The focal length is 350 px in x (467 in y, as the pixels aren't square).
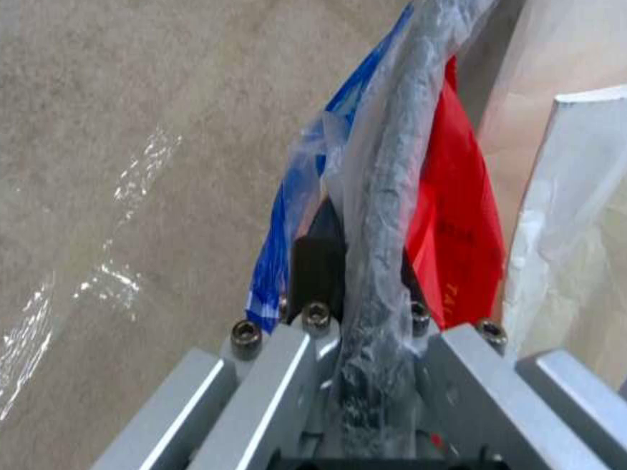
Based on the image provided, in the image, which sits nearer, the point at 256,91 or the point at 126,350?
the point at 126,350

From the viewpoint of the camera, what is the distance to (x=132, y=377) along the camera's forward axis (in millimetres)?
406

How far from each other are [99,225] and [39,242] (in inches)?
2.57

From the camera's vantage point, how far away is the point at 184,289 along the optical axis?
1.509 ft

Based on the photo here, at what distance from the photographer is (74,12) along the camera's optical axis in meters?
0.532

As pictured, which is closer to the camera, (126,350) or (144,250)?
(126,350)

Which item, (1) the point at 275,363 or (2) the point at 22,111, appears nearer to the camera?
(1) the point at 275,363

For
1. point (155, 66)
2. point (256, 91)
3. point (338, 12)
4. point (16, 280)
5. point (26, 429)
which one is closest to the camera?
point (26, 429)

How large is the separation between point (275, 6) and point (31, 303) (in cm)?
56.8

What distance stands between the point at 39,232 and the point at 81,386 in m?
0.153

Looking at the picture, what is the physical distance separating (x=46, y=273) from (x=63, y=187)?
0.089m

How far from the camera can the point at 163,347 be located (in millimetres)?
429

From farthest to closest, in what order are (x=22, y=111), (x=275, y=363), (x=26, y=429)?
(x=22, y=111) → (x=26, y=429) → (x=275, y=363)

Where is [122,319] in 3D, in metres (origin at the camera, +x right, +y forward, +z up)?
(-0.231, 0.421, -0.077)

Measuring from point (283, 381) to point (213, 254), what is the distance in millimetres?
438

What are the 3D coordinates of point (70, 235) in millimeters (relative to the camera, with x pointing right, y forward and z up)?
(-302, 430, 0)

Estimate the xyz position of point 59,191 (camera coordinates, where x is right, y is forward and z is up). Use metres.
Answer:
(-0.325, 0.441, 0.042)

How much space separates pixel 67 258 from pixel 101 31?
289 mm

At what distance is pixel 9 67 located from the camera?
469mm

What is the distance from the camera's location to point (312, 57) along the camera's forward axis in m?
0.696

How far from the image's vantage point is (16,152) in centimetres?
43.7

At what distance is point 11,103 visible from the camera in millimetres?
455

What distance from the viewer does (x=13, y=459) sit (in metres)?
0.346
